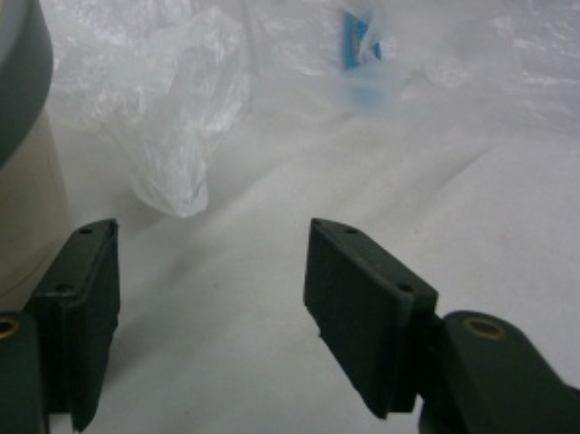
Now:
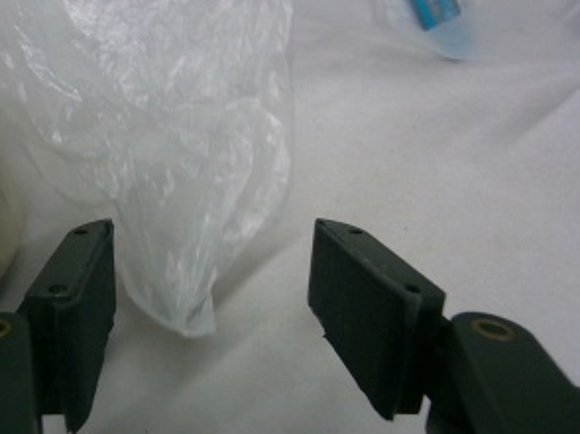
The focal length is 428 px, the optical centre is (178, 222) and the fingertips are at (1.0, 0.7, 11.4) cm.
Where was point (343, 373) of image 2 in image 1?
[337, 373]
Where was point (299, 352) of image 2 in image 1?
[295, 354]
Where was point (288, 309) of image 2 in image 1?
[283, 311]
